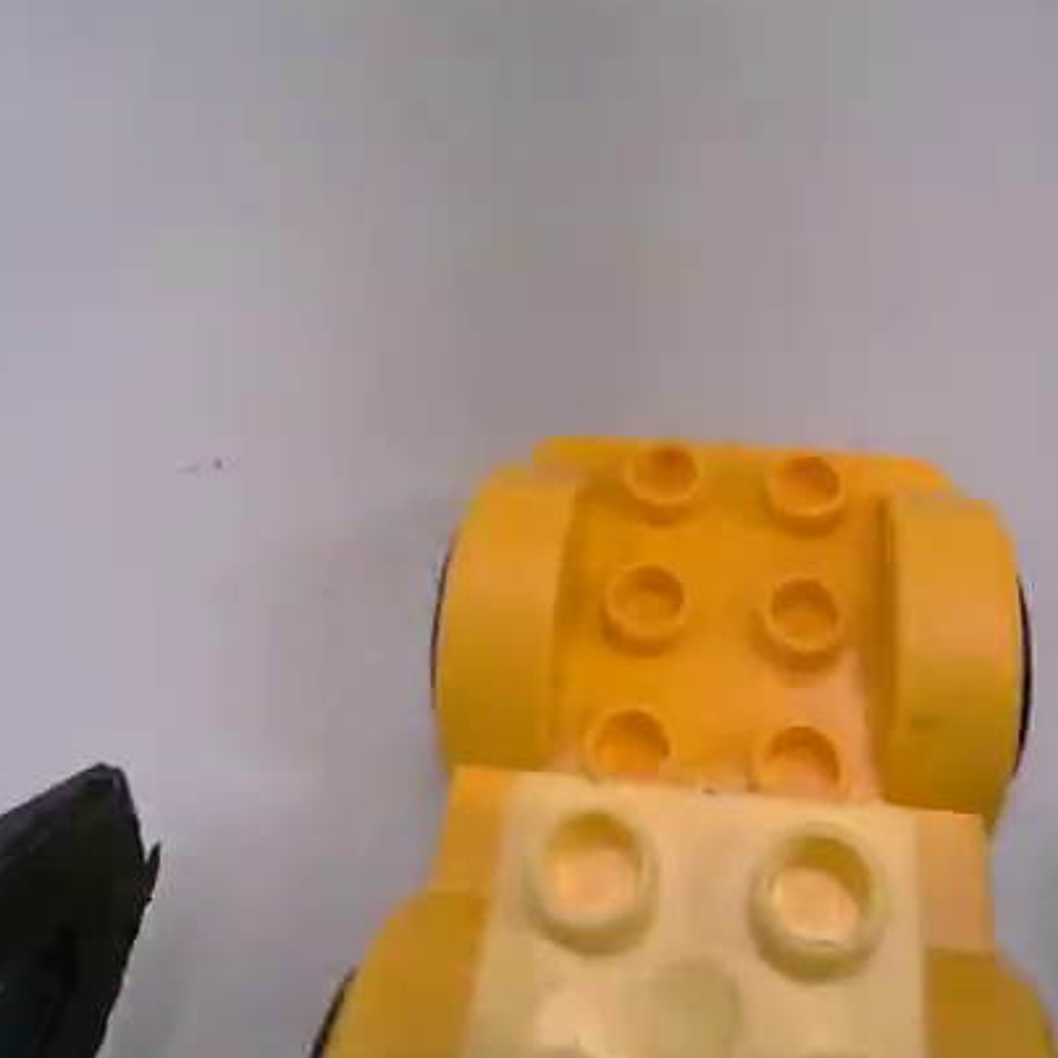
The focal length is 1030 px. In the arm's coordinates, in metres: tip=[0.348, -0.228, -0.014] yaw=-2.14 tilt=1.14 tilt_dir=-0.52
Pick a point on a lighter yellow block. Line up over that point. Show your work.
Lighter yellow block: pixel (697, 938)
Spot straight below the gripper: (644, 817)
Error right in the picture ≈ 0.005 m
Error up in the picture ≈ -0.015 m
Picture right, in the arm's axes = (cos(yaw), sin(yaw)) = (cos(-2.14), sin(-2.14)) = (-0.539, -0.842)
Picture up, in the arm's axes = (-sin(yaw), cos(yaw)) = (0.842, -0.539)
Move = error right × picture right + error up × picture up = 0.005 × (-0.539, -0.842) + (-0.015) × (0.842, -0.539) = (-0.015, 0.004) m
Target = tip + move = (0.348, -0.228) + (-0.015, 0.004) = (0.333, -0.224) m
Distance to move = √((-0.015)² + 0.004²) = 0.016 m
Already lined up (within 0.02 m)? 0.016 < 0.02, so yes
